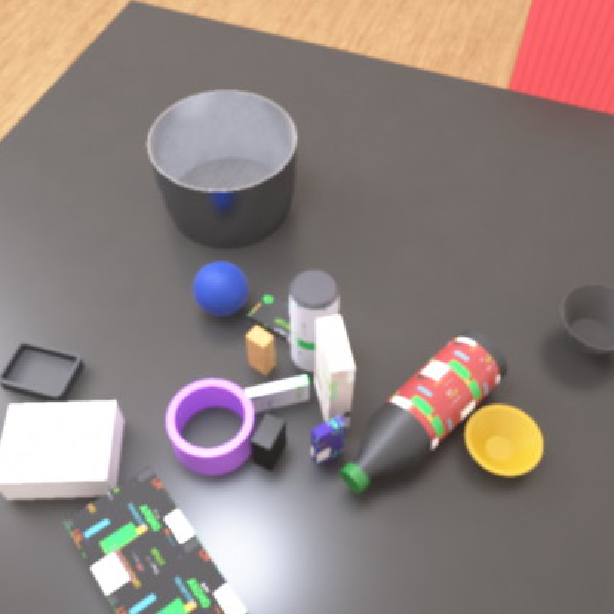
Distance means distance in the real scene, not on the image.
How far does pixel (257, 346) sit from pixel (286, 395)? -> 6 cm
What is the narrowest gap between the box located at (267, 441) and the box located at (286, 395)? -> 3 cm
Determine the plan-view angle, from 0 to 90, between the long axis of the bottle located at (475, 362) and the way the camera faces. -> 45 deg
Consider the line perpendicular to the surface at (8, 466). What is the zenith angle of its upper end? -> 0 deg
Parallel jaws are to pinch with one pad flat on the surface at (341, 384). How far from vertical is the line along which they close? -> 90 deg
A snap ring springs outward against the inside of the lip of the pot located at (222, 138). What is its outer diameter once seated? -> 18 cm
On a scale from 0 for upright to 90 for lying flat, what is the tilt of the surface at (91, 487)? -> 1 deg
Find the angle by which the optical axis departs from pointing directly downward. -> 36 deg
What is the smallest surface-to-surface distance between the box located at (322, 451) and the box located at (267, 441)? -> 3 cm
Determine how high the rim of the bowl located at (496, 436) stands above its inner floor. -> 2 cm
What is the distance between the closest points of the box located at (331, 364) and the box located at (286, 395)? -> 1 cm
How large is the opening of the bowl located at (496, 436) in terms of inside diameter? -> 7 cm
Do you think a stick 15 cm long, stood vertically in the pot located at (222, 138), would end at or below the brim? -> no
